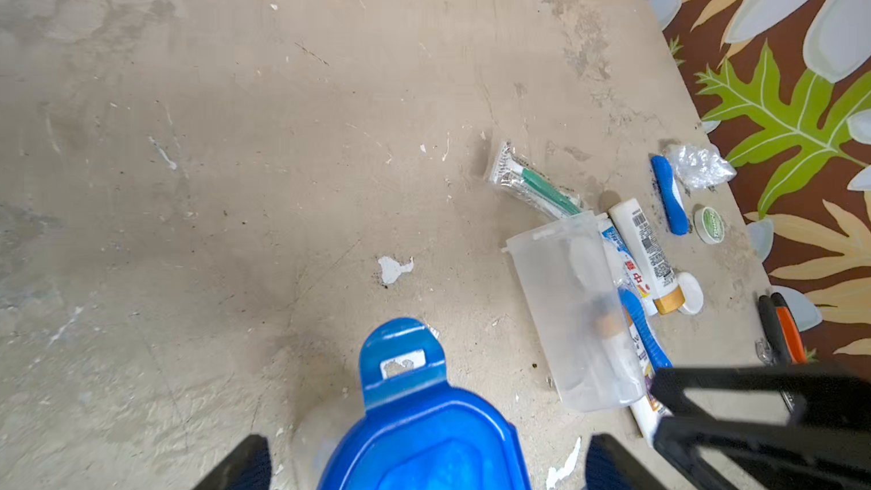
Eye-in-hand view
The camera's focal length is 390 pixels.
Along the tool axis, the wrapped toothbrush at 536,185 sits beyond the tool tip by 28.8 centimeters.
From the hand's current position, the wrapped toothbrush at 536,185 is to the right.
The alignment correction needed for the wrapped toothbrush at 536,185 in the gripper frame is 9.8 centimeters right and 3.5 centimeters down.
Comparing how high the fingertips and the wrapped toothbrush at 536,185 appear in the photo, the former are lower.
